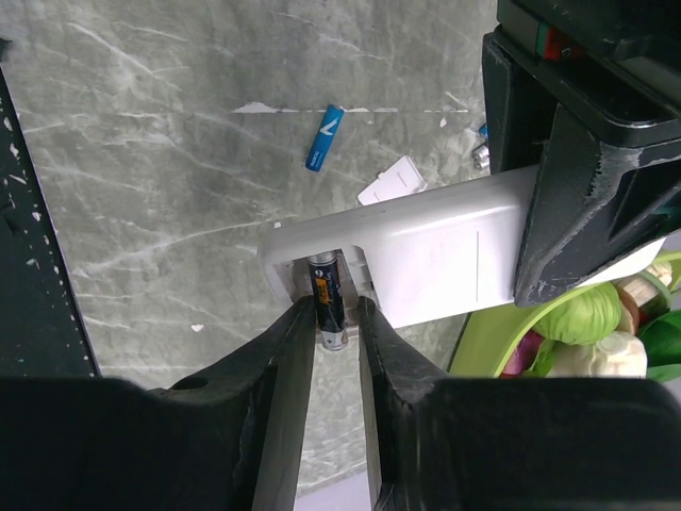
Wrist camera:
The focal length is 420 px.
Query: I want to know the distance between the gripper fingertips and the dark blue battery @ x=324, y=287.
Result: 1.4 cm in a straight line.
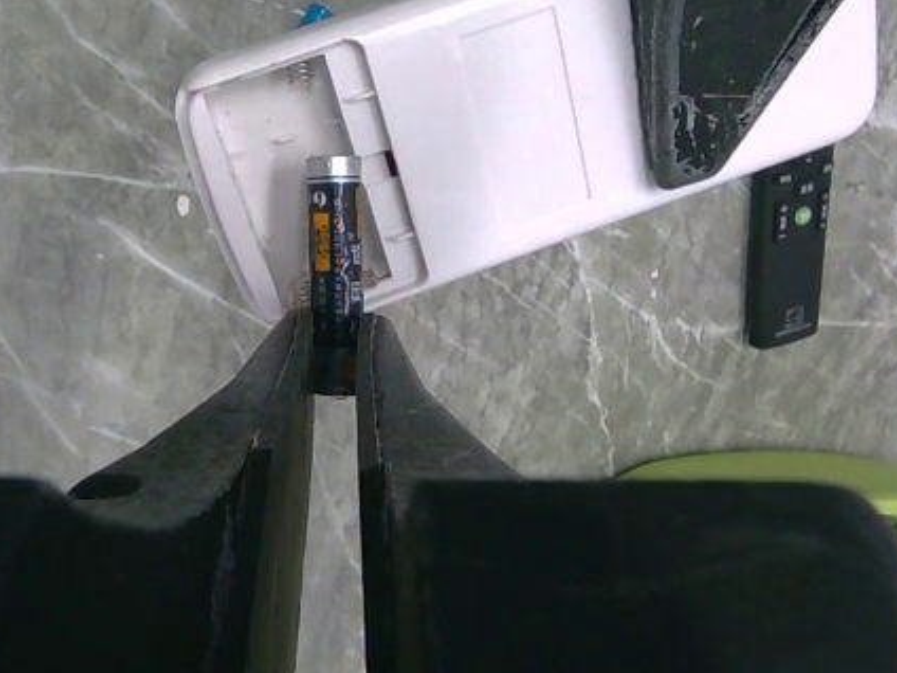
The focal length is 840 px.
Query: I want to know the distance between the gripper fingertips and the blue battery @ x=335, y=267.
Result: 1.5 cm in a straight line.
